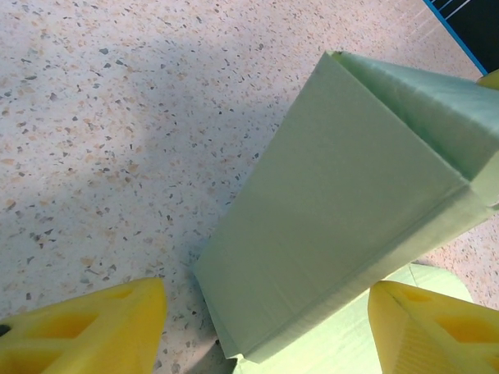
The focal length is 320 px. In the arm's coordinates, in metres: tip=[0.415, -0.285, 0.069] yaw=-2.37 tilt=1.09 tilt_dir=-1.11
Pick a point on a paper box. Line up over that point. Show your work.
Paper box: at (353, 187)
Going straight down, the gripper lands at: (263, 296)
Offset right in the picture ≈ -0.002 m
Offset up in the picture ≈ 0.017 m
Picture right, in the arm's axes = (cos(yaw), sin(yaw)) = (cos(-2.37), sin(-2.37)) = (-0.717, -0.697)
Picture up, in the arm's axes = (-sin(yaw), cos(yaw)) = (0.697, -0.717)
Move = offset right × picture right + offset up × picture up = -0.002 × (-0.717, -0.697) + 0.017 × (0.697, -0.717) = (0.013, -0.011) m
Target = tip + move = (0.415, -0.285) + (0.013, -0.011) = (0.428, -0.296) m
Distance to move = √(0.013² + (-0.011)²) = 0.017 m
Lined up before moving (within 0.02 m)? 0.017 < 0.02, so yes
